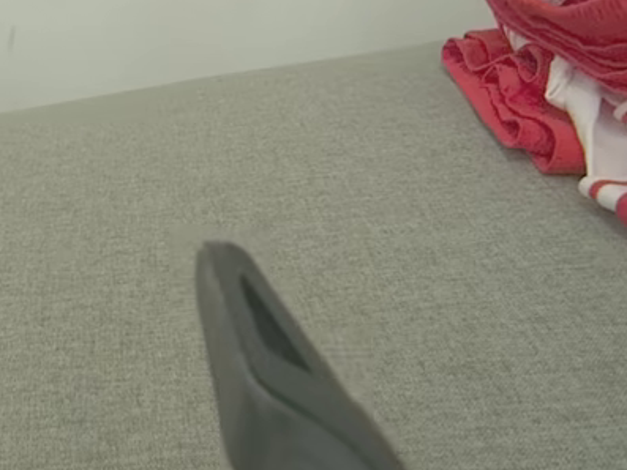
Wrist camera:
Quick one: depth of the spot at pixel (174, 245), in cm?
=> About 29 cm
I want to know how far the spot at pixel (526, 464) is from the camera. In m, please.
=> About 0.22 m
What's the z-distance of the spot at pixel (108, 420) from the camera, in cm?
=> About 22 cm
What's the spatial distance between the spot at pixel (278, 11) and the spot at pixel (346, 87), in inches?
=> About 9 in
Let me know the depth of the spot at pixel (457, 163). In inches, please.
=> About 13 in
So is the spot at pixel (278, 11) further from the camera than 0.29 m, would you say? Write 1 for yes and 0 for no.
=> 1
